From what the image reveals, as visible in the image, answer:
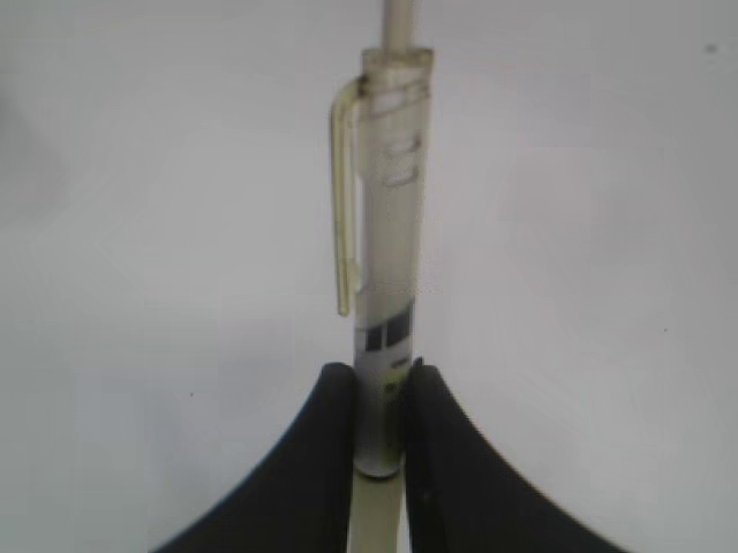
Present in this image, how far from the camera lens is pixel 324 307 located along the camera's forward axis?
23.6 cm

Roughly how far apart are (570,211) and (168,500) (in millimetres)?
208

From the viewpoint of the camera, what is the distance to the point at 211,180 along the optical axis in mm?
239

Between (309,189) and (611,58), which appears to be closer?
(309,189)

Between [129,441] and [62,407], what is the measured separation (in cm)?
2.8

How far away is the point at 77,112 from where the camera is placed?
23.5cm

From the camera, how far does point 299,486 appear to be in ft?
0.25

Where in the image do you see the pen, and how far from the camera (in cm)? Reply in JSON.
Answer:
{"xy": [388, 298], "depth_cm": 9.8}

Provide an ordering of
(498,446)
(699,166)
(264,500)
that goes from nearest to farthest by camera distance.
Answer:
(264,500) < (498,446) < (699,166)

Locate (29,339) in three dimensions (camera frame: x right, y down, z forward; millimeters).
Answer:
(-129, 31, 216)

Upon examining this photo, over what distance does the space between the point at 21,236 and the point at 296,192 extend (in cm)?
10.8

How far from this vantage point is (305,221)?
242 mm

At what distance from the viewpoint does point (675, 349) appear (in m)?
0.26

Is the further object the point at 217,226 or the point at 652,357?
the point at 652,357

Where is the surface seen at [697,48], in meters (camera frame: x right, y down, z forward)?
(0.166, -0.106, 0.291)

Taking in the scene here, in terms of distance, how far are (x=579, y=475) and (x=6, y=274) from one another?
24.4cm

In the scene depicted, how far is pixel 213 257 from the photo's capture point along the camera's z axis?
0.765 ft

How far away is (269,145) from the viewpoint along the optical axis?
0.25 metres

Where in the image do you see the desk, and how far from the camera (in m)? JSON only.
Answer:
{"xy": [138, 232], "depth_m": 0.230}
